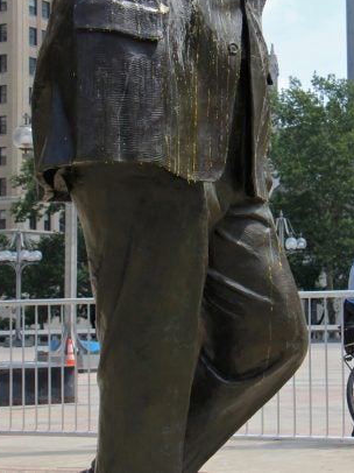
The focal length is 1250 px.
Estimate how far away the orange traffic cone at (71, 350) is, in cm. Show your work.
Edge pixels: (70, 337), (70, 366)
Real size ~ 21.7 cm
Size in pixels = 366 - 337 = 29 px
Depth = focal length * real size / size in pixels = 1250 * 21.7 / 29 = 935.3 cm
